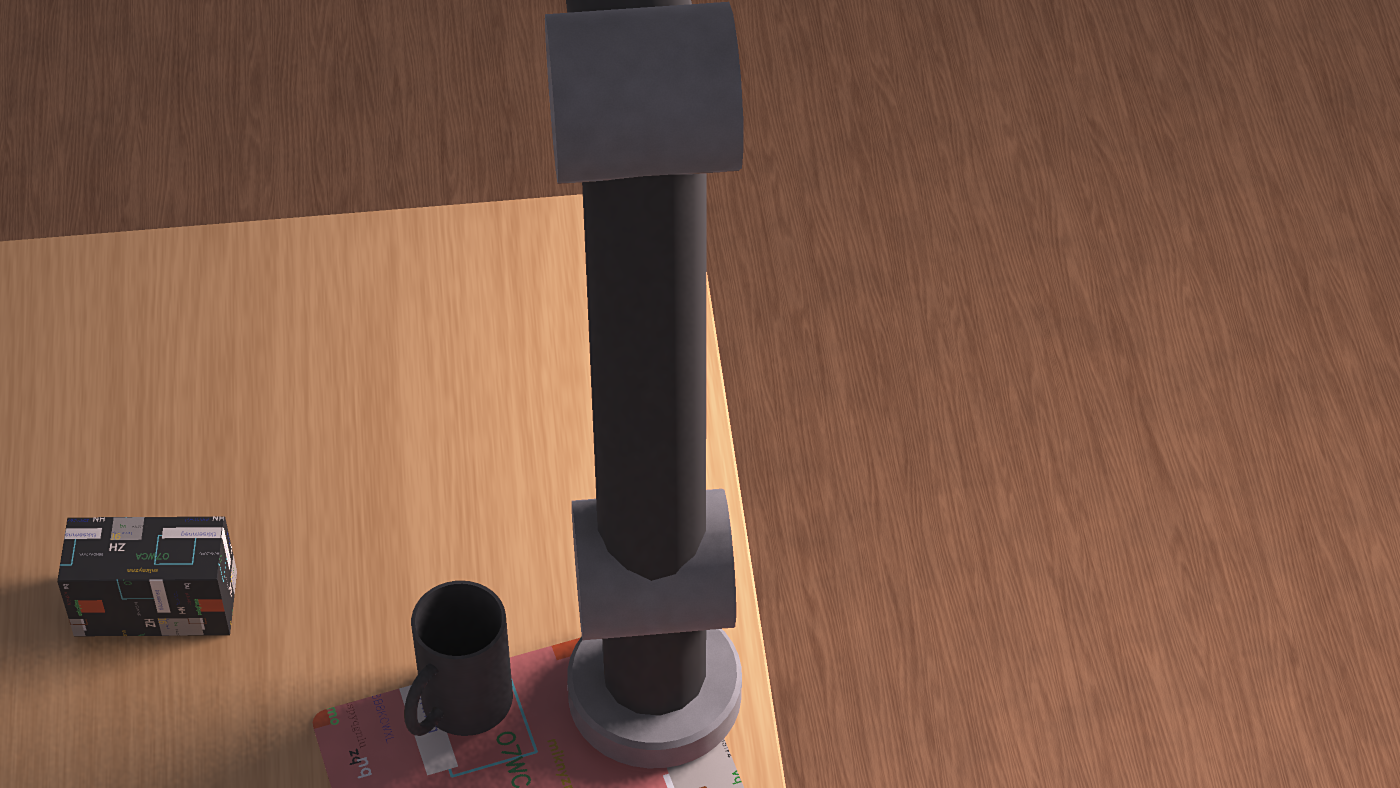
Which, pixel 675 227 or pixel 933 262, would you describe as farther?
pixel 933 262

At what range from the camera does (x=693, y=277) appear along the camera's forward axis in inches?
71.26

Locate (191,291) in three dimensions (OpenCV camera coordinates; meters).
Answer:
(-0.447, -0.090, 2.480)

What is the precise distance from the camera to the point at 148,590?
220.3 centimetres

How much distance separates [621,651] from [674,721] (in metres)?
0.087

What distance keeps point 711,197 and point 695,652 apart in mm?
1564

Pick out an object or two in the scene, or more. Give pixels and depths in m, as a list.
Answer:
- box (148, 576): 2.194 m

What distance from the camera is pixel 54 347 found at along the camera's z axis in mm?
2439

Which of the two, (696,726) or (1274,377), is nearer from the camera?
(696,726)

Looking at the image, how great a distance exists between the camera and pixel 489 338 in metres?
2.448

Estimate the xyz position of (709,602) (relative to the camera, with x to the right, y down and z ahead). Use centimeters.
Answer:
(0.7, 15.1, 203.7)

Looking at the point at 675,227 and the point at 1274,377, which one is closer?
the point at 675,227

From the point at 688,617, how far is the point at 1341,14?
2114mm

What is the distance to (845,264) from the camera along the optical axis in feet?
11.660

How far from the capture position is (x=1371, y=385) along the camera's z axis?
343.5cm

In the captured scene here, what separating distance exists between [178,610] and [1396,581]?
62.74 inches

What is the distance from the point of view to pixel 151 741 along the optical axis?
219.2 cm

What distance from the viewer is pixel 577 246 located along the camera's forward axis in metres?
2.515
